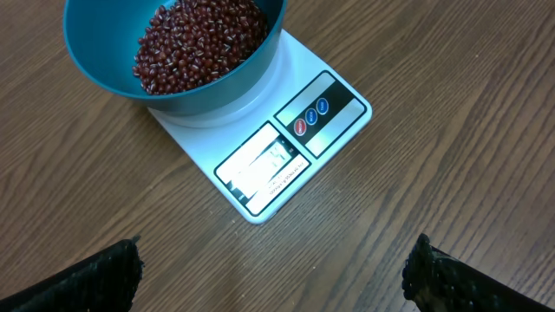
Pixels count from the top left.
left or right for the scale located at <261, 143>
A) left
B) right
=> A)
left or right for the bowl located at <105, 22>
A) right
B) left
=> B)
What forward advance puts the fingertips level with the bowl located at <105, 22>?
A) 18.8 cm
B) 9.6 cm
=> A)
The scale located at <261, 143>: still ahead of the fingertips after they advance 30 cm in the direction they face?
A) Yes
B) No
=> B)
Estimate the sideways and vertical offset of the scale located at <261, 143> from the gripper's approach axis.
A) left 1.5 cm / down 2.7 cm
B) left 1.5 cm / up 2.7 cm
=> A)
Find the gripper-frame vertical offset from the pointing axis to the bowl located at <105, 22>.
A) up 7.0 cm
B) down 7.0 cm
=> A)
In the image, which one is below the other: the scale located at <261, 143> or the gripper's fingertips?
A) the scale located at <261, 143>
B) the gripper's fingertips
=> B)
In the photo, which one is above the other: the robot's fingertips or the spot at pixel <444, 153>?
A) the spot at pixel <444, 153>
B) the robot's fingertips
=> A)
